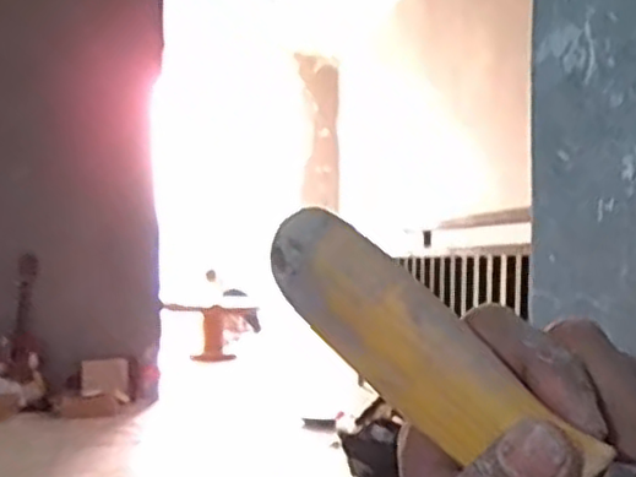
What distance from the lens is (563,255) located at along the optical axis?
0.29m

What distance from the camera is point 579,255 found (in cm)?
27.7

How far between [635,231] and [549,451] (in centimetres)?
10.1

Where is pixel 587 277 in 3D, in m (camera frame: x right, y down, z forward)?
(0.088, 0.013, 0.270)

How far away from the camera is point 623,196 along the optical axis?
0.25 m

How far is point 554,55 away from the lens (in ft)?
0.97

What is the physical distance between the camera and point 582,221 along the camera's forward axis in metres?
0.28

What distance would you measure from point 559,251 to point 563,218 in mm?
11

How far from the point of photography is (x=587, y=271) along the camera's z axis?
10.64 inches

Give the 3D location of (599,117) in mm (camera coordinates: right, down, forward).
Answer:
(89, -38, 268)

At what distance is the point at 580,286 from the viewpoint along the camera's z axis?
0.27 metres

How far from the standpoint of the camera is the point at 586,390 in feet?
0.65

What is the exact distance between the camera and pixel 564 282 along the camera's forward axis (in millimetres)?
284

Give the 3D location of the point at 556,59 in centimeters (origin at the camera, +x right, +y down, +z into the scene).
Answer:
(8.2, -6.0, 29.4)
